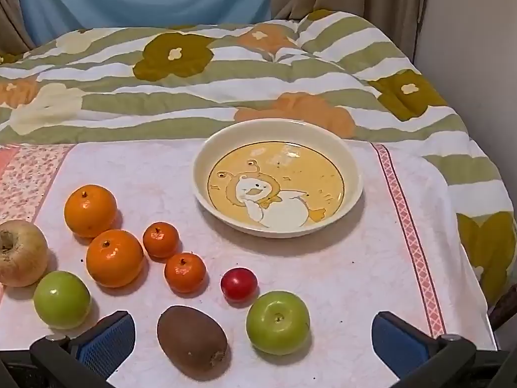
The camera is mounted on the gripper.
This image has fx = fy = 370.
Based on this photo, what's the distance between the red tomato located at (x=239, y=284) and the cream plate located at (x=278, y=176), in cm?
Approximately 17.0 cm.
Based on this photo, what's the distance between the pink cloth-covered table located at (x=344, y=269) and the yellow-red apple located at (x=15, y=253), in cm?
Approximately 33.3 cm.
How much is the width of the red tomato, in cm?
Approximately 3.5 cm.
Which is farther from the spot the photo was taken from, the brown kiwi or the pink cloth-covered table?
The pink cloth-covered table.
